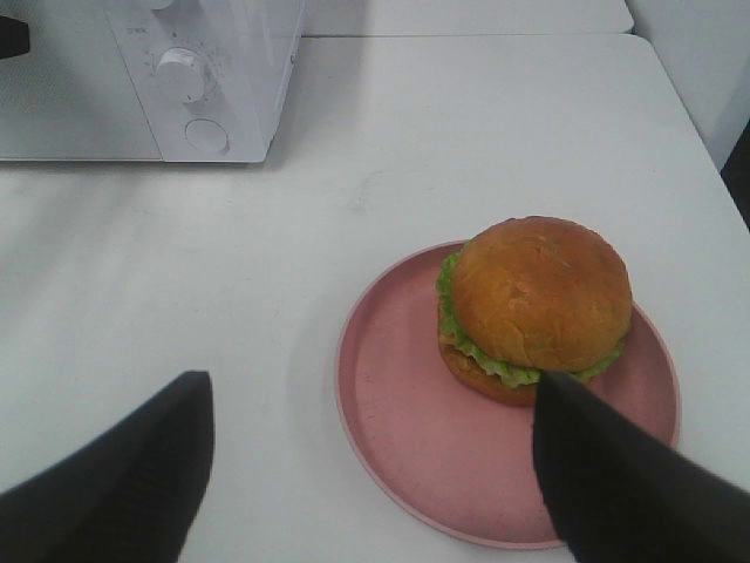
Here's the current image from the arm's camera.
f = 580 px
the pink plate at (x=399, y=400) z-depth: 38 cm
forward reach from fingertips to the burger at (x=539, y=299): 17 cm
the pink plate at (x=399, y=400) horizontal offset from tool tip: right: 2 cm
